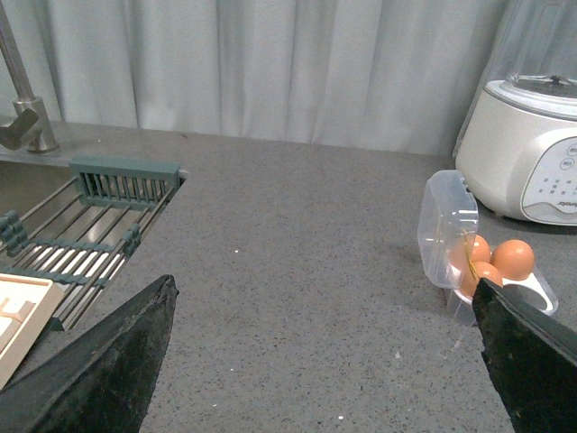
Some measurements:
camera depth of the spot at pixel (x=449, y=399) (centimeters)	30.2
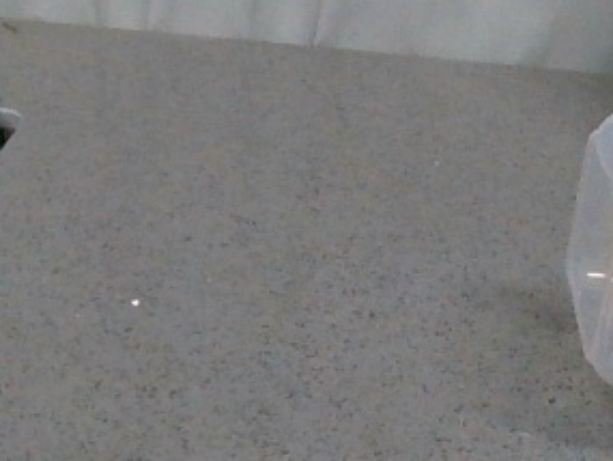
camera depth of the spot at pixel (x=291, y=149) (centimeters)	61.7
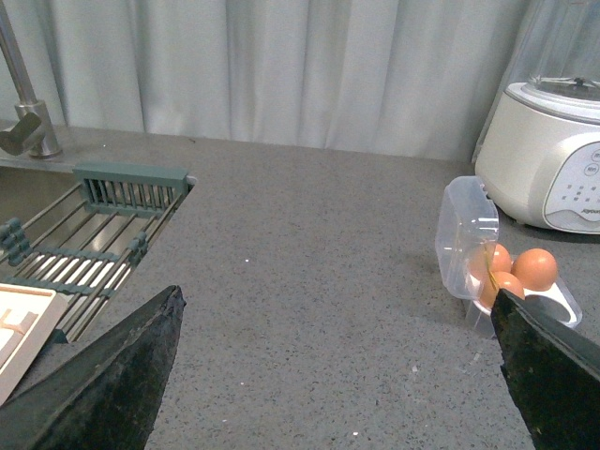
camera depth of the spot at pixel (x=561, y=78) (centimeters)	56.9
